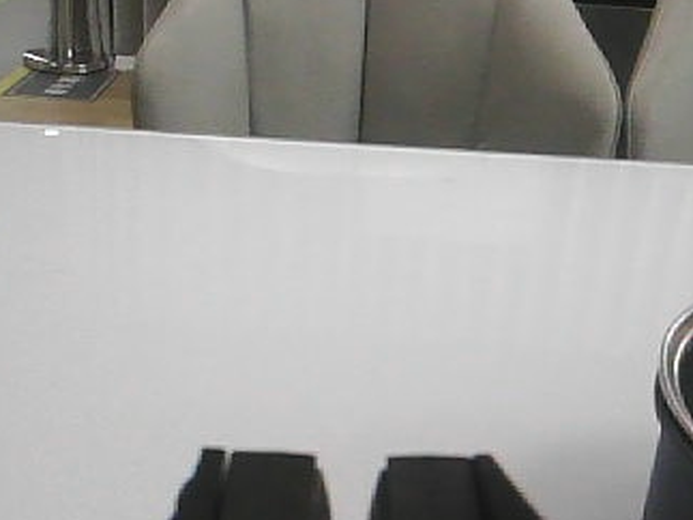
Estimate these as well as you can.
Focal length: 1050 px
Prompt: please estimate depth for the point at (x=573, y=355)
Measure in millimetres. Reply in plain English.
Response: The point at (x=573, y=355) sits 549 mm from the camera.

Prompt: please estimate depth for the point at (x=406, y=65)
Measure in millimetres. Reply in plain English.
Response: The point at (x=406, y=65) sits 1121 mm from the camera.

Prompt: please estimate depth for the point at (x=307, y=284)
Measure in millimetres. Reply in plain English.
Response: The point at (x=307, y=284) sits 610 mm from the camera.

